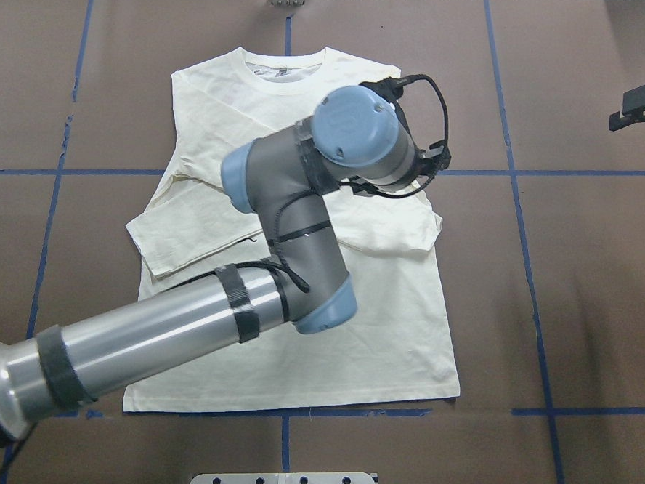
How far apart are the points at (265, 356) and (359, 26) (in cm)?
67.2
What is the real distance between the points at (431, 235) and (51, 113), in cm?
72.0
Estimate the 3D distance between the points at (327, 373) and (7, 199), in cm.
61.4
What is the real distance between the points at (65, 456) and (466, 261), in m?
0.682
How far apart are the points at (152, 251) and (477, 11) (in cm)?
79.4
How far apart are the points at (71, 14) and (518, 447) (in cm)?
111.8
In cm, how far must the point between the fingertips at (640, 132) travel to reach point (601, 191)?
26.0
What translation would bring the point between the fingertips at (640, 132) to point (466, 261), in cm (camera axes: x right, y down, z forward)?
-16.2, 17.7, 18.8
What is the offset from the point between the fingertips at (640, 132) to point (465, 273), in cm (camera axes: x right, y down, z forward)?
-16.6, 19.6, 17.9
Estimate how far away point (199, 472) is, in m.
0.718
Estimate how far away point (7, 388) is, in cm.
43.3
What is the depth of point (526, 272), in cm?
83.6
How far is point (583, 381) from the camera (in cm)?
77.9
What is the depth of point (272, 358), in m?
0.783
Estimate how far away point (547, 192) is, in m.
0.891
